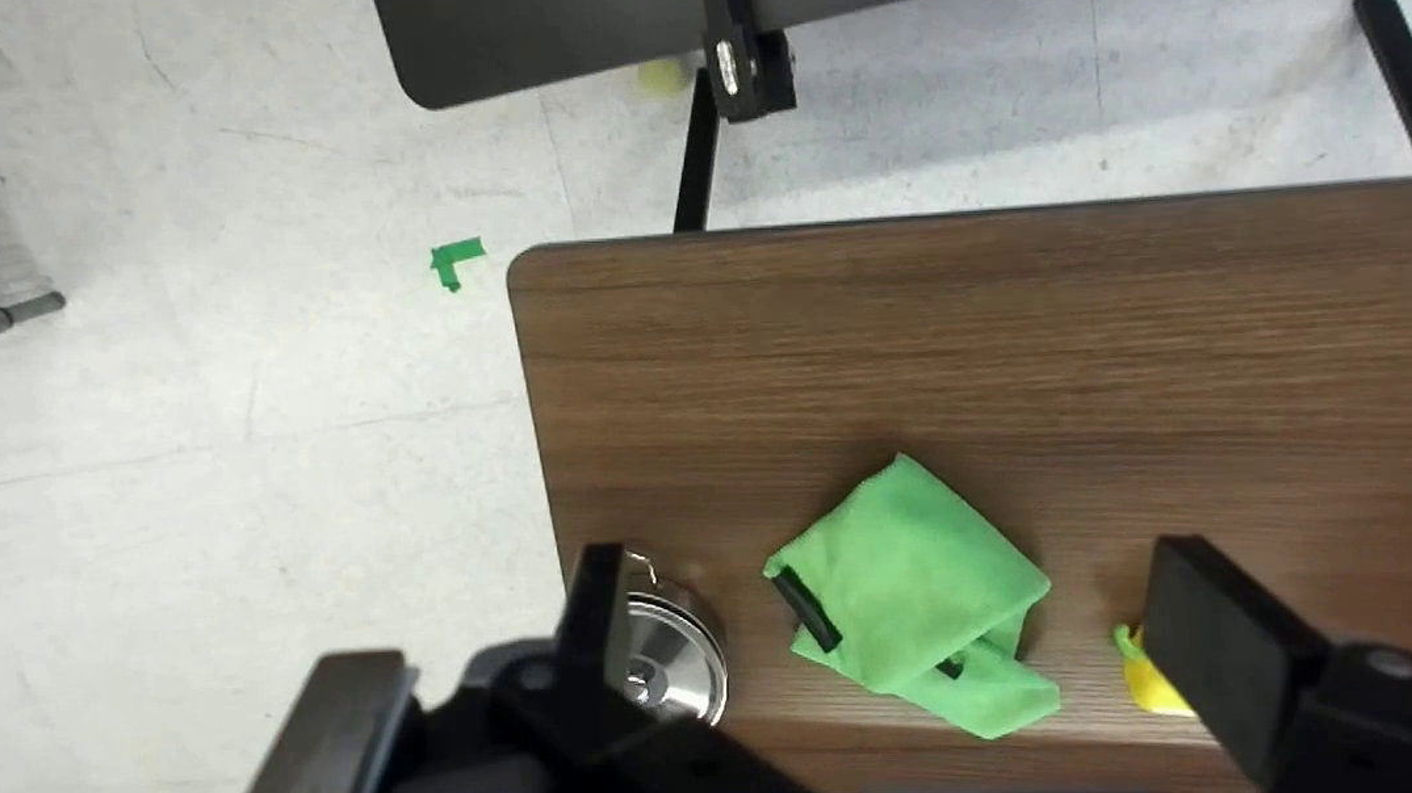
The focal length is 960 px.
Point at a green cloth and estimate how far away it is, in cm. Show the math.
Location: (918, 579)
Edges: (818, 520), (1038, 721)
Span in pixels = sqrt((1038 - 818)^2 + (721 - 520)^2) = 298 px
Physical span: about 15.3 cm
Distance = focal length * physical span / span in pixels = 960 * 15.3 / 298 = 49.3 cm
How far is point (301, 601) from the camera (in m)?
1.570
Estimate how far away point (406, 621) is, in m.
1.545
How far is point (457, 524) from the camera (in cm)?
144.7
